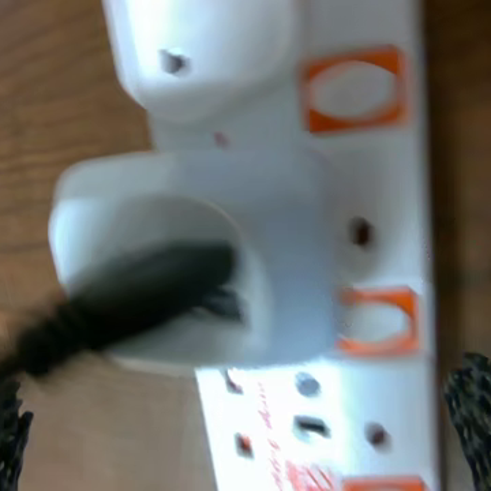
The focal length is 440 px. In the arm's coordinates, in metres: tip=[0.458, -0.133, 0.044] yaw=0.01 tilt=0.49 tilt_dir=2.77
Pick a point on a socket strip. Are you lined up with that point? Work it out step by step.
Socket strip: pixel (323, 424)
Spot straight below the gripper: (295, 313)
Error right in the image ≈ 0.017 m
Error up in the image ≈ -0.019 m
Image right, in the arm's axes = (cos(yaw), sin(yaw)) = (cos(0.01), sin(0.01)) = (1.000, 0.010)
Image up, in the arm's axes = (-sin(yaw), cos(yaw)) = (-0.010, 1.000)
Move = error right · image right + error up · image up = 0.017 · (1.000, 0.010) + (-0.019) · (-0.010, 1.000) = (0.017, -0.019) m
Target = tip + move = (0.458, -0.133) + (0.017, -0.019) = (0.475, -0.152) m
Length of the move = √(0.017² + (-0.019)²) = 0.025 m
Lined up (within 0.02 m)? 0.025 ≥ 0.02, so no
